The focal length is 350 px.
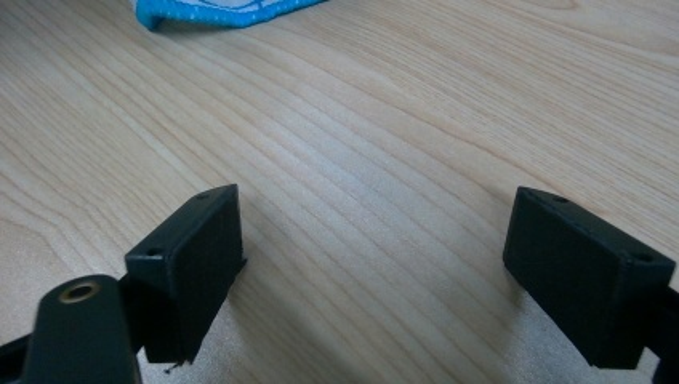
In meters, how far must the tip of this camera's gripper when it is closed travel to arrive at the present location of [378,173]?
0.01

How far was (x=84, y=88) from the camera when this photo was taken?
134mm

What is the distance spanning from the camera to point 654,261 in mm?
59

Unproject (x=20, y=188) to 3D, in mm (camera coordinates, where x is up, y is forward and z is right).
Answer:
(1, 113, -105)

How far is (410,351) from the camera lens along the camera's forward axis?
0.09m

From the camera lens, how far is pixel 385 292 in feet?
0.32

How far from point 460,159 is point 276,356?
83 millimetres

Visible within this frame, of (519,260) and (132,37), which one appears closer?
(519,260)

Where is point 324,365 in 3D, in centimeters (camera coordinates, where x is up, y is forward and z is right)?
(-4.5, 8.9, -0.4)

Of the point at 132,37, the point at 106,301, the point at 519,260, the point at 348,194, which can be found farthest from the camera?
the point at 132,37

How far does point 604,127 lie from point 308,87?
109 mm

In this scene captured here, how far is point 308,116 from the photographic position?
0.13m

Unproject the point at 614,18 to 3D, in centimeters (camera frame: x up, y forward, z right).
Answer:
(7.6, 15.2, 12.1)

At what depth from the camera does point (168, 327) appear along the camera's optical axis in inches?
2.44

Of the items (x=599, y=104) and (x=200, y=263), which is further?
(x=599, y=104)

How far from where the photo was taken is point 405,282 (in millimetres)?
99

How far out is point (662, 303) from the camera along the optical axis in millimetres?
60

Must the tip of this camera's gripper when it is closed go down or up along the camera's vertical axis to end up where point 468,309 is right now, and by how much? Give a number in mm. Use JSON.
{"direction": "down", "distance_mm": 26}

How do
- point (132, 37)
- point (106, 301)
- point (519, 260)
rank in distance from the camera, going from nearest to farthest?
1. point (106, 301)
2. point (519, 260)
3. point (132, 37)

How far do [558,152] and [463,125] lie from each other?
3.3 centimetres

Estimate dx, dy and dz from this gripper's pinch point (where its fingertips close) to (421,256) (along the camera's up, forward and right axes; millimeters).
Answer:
(-13, -10, 16)

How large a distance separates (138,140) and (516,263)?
0.13m

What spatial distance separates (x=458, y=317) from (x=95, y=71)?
16.0 centimetres

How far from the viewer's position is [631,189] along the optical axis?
112 millimetres

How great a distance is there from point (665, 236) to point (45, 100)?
21.8 centimetres

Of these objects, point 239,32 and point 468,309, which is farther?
point 239,32

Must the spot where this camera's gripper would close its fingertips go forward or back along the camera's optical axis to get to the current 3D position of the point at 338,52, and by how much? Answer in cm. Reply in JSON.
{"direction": "forward", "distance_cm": 3.0}
